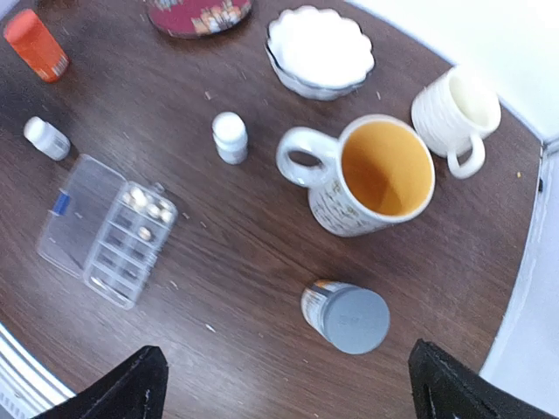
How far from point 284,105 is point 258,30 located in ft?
0.442

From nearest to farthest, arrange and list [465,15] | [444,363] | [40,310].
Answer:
[444,363] → [40,310] → [465,15]

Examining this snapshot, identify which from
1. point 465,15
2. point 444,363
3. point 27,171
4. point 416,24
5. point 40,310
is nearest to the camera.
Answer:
point 444,363

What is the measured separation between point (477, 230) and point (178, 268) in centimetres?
38.8

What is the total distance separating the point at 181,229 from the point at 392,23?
46.4 cm

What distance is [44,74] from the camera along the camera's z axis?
30.4 cm

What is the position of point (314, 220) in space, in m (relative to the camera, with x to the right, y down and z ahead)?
(0.034, 0.015, 0.329)

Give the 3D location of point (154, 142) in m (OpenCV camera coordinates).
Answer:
(-0.155, -0.077, 0.325)

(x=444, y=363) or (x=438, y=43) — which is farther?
(x=438, y=43)

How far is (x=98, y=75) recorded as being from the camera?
1.096 feet

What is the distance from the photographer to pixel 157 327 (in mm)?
287

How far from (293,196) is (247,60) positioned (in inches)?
7.66

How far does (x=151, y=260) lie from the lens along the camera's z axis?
0.298m

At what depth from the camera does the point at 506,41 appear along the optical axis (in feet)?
1.083

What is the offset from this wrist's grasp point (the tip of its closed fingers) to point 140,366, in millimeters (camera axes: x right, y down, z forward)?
(-48, -3, -13)

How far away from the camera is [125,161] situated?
0.317 meters

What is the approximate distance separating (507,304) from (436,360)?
1.299ft

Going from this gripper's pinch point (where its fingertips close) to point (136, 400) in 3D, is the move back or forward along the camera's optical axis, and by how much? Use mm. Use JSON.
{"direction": "back", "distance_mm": 18}

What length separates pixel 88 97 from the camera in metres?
0.327

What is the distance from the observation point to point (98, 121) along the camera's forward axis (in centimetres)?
32.2

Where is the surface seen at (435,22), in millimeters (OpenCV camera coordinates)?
(252, -308, 382)

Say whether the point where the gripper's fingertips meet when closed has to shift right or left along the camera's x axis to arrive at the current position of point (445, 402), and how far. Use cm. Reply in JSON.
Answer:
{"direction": "right", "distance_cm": 5.1}

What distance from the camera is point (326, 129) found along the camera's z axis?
1.155ft

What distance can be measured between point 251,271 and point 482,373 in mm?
378

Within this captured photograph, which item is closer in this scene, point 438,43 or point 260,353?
point 260,353

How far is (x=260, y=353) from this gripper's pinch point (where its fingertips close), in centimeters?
22.9
